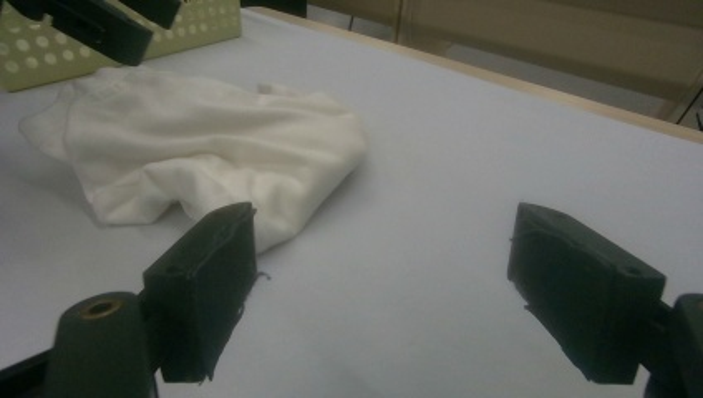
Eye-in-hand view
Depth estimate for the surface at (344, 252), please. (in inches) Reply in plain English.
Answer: From the lens, the surface at (344, 252) is about 7.7 inches away.
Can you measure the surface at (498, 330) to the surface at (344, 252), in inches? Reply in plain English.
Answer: The surface at (498, 330) and the surface at (344, 252) sit about 3.3 inches from each other.
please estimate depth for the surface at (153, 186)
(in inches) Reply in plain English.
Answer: The surface at (153, 186) is at a depth of 7.9 inches.
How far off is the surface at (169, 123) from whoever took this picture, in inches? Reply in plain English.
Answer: The surface at (169, 123) appears at a camera distance of 8.3 inches.
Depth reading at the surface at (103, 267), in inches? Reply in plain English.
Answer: Along the camera's viewing axis, the surface at (103, 267) is 7.1 inches out.
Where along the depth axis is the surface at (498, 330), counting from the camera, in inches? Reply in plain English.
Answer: The depth of the surface at (498, 330) is 6.5 inches.
